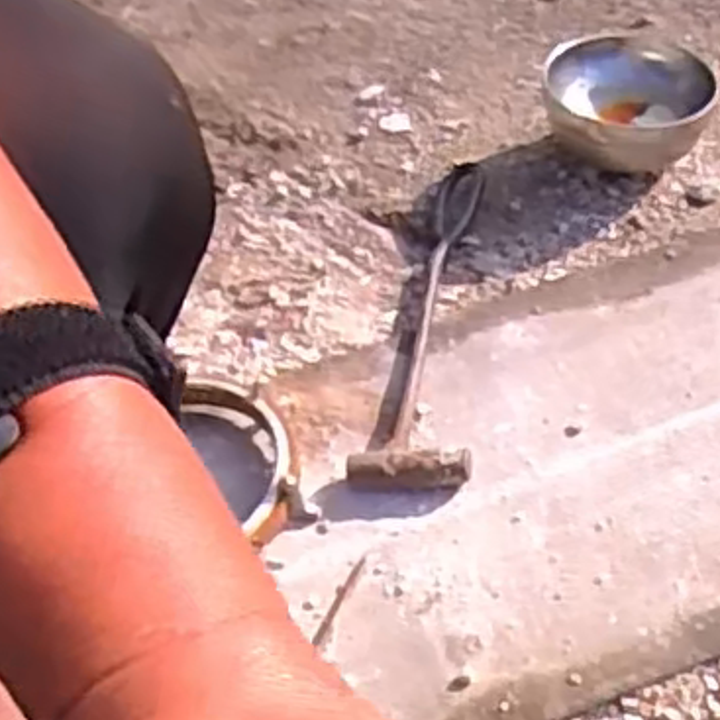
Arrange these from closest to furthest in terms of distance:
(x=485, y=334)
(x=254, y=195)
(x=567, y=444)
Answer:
(x=567, y=444)
(x=485, y=334)
(x=254, y=195)

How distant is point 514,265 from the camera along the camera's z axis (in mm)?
841

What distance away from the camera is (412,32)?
1080 millimetres

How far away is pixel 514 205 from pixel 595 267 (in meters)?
0.10

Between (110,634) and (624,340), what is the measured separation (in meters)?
0.58

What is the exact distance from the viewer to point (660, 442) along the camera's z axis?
2.278ft

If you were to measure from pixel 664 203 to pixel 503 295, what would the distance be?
0.472ft

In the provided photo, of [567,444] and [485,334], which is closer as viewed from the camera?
[567,444]

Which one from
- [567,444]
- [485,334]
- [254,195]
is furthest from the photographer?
[254,195]

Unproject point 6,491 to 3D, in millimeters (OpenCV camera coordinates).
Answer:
(-69, 26, 240)

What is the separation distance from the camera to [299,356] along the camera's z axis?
0.83 metres

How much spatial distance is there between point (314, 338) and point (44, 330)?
0.57m

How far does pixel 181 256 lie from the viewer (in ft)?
1.32

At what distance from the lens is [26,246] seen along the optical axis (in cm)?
27.5

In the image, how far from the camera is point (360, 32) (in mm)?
1096

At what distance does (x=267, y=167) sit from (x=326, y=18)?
0.23 metres

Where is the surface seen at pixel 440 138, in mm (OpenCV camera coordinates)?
(68, -183, 963)

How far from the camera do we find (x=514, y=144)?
3.080 feet

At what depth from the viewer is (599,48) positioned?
2.992 feet

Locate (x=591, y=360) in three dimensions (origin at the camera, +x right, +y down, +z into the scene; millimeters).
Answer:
(152, 0, 747)

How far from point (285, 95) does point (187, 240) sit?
2.202ft

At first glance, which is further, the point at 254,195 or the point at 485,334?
the point at 254,195

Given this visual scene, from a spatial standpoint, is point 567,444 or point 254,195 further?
point 254,195
